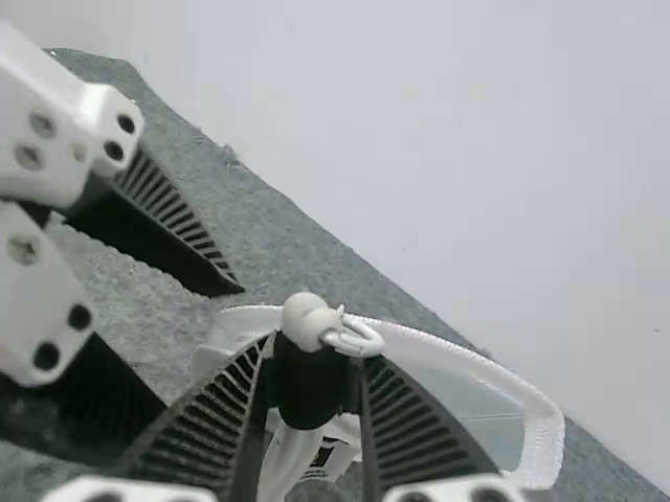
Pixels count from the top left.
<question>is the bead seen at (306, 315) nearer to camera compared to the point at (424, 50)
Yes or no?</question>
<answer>yes</answer>
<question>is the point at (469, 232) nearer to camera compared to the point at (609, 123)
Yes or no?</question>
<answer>no</answer>
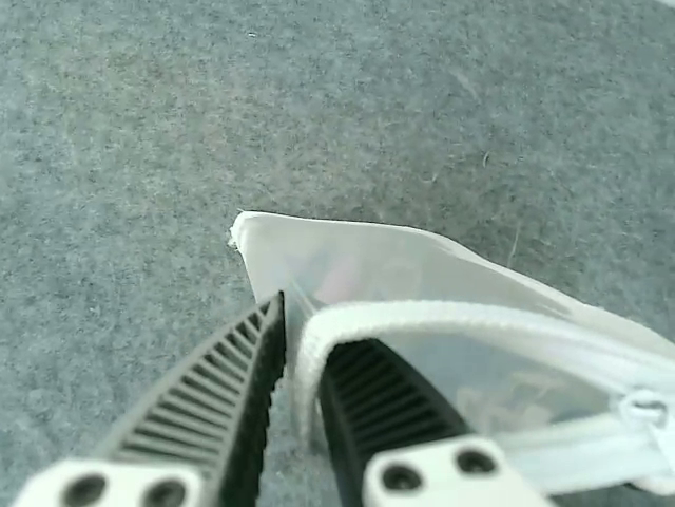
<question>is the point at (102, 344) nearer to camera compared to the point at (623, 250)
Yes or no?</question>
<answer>yes</answer>
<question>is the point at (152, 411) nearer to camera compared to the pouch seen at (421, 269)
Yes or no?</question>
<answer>yes</answer>
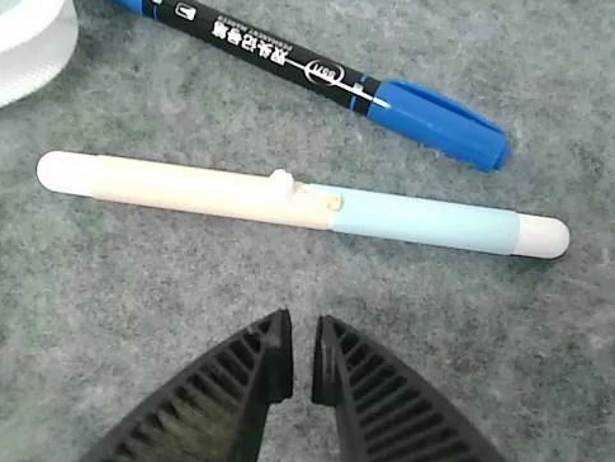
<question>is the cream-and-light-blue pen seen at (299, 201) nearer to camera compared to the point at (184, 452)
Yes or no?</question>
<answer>no</answer>
